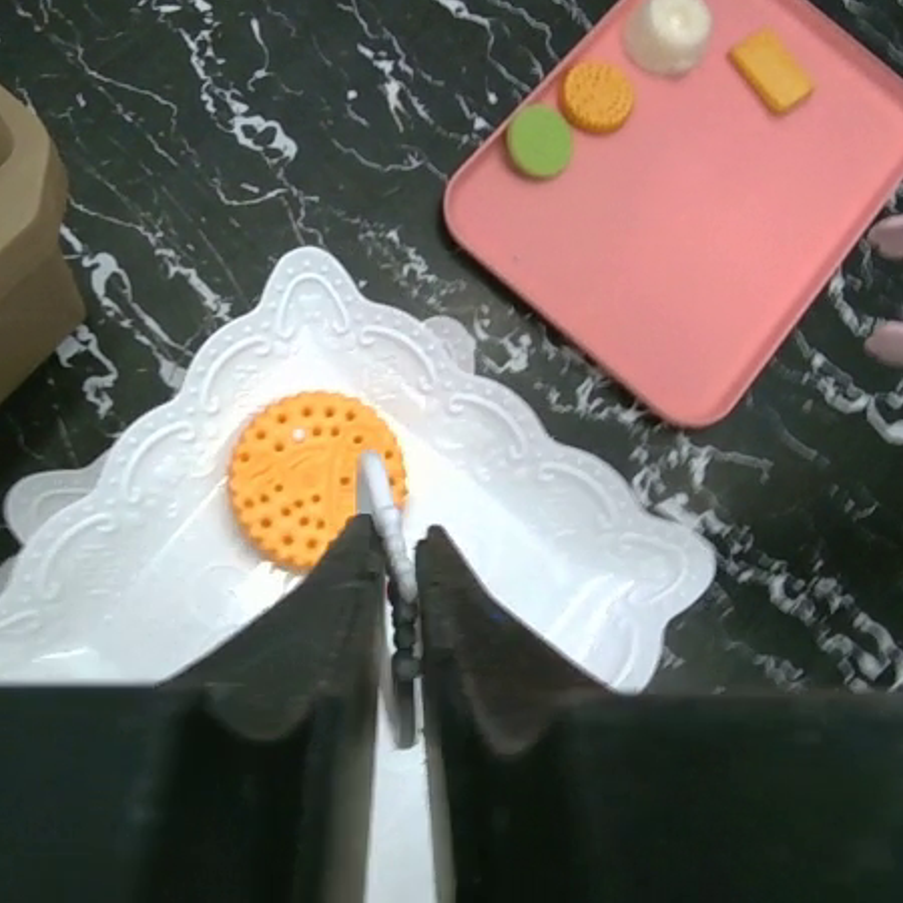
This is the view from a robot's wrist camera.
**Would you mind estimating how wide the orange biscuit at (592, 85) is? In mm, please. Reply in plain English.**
Best guess: 48mm.

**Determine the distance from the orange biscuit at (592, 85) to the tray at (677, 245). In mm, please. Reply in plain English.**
~117mm

